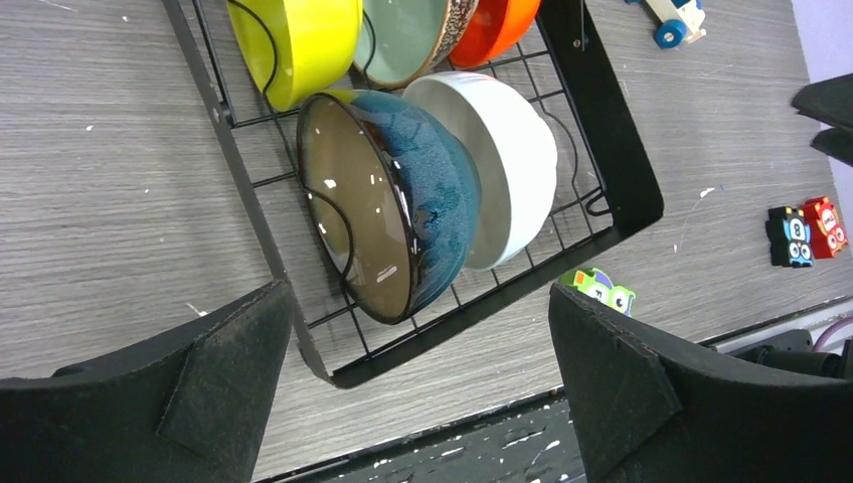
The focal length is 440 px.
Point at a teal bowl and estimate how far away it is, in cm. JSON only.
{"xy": [389, 178], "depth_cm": 17.3}
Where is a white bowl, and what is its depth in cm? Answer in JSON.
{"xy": [475, 105], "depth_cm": 21.0}
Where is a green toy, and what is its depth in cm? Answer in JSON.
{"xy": [590, 281], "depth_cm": 36.0}
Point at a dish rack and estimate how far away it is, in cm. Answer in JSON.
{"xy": [609, 206], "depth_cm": 36.5}
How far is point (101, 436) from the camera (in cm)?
6.2
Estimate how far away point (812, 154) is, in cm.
58.0
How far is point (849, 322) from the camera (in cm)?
54.5
